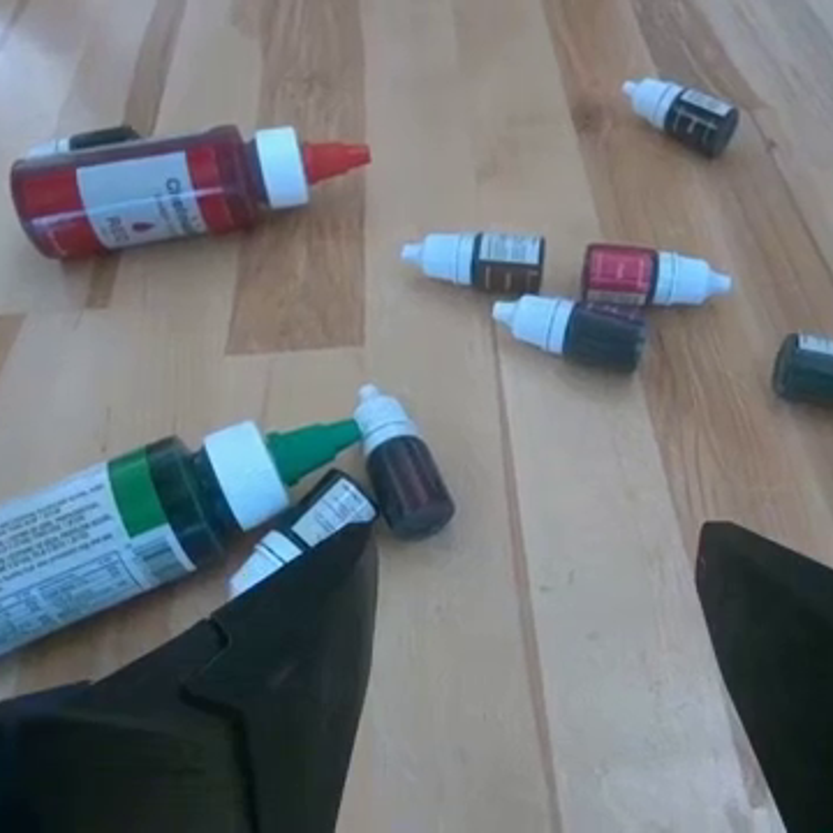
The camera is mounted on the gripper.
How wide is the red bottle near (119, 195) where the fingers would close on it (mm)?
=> About 32mm
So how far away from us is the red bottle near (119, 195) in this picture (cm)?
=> About 25.4cm
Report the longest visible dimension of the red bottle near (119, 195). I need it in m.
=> About 0.122m
